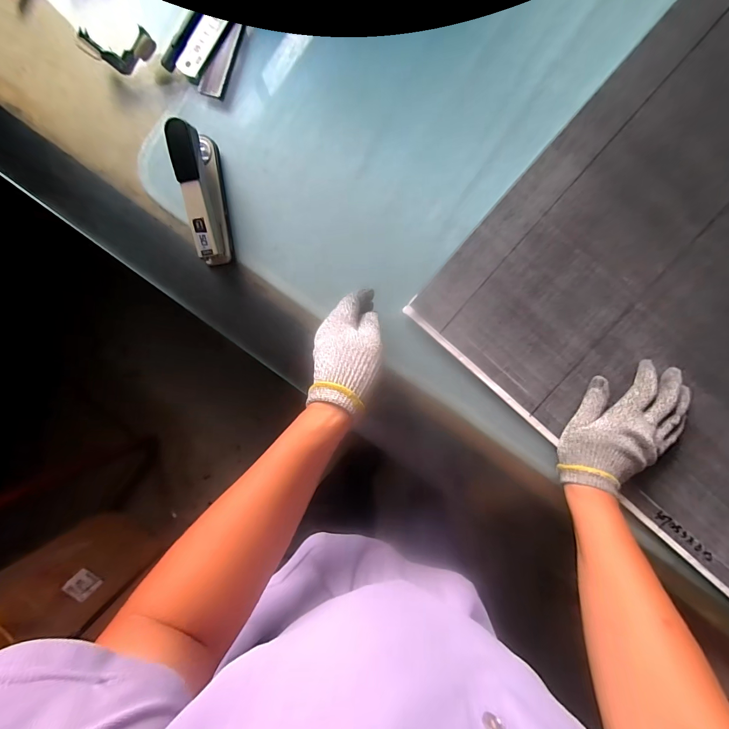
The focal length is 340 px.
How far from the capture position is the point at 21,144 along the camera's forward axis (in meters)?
0.452

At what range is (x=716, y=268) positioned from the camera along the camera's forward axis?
15.84 inches

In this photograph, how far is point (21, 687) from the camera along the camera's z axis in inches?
6.54

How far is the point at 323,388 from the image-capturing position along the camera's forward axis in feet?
0.977

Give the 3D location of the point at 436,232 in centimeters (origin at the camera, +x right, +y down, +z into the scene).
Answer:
(8.7, -15.9, 41.5)

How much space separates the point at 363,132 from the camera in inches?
16.49

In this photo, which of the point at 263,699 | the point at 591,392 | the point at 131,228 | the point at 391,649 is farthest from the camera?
the point at 131,228

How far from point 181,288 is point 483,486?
507mm

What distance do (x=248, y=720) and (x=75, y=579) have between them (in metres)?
1.308

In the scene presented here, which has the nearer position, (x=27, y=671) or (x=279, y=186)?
(x=27, y=671)

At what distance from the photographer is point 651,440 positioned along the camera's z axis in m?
0.372

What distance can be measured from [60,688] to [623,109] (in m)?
0.682

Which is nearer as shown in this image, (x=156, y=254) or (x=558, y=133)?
(x=558, y=133)

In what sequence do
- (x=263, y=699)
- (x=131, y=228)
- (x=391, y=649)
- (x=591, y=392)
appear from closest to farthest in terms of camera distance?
(x=263, y=699)
(x=391, y=649)
(x=591, y=392)
(x=131, y=228)

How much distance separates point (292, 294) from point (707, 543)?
0.599 m

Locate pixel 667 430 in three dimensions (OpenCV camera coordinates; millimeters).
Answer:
(336, 74, 380)

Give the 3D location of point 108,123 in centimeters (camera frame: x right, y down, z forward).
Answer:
(-33.1, -31.2, 44.4)

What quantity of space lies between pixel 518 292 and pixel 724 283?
0.235 m

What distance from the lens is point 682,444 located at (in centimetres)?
41.5

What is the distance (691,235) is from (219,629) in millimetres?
621

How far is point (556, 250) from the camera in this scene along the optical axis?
40.9 cm

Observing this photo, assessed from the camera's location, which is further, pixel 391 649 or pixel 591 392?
pixel 591 392

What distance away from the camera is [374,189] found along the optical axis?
41.9 centimetres
